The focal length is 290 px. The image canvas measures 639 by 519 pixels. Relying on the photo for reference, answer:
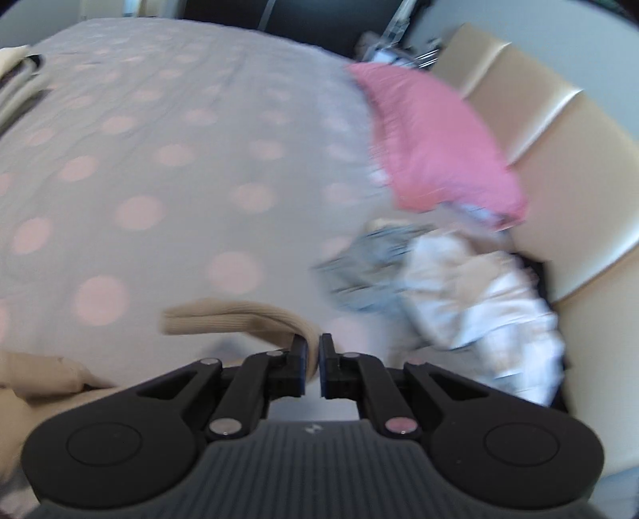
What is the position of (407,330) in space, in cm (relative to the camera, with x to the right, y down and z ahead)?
(15.1, 10.3, 45.6)

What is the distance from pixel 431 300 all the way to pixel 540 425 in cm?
39.4

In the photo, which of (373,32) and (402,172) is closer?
(402,172)

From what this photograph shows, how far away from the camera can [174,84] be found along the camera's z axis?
62.8 centimetres

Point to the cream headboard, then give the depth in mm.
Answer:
[559,160], 608 mm

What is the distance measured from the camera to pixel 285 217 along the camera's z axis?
51.2 cm

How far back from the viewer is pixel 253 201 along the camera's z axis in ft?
1.654

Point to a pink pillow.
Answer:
[431,140]

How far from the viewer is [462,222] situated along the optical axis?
2.458 feet

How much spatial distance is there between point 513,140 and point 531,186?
0.667 ft

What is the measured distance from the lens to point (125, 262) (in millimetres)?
355

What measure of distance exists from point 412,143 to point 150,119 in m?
0.644

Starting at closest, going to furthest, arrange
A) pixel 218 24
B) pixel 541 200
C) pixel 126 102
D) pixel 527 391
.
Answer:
pixel 527 391, pixel 126 102, pixel 541 200, pixel 218 24

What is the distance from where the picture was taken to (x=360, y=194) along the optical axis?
63.4 centimetres

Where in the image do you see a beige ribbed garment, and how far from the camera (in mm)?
[240,317], 146 mm

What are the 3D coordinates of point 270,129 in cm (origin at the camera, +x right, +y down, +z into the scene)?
(-9.8, -32.3, 65.0)

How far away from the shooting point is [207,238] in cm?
42.9

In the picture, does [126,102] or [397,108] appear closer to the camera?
[126,102]

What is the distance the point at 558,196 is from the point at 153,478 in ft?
3.122

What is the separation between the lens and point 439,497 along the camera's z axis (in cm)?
3.5
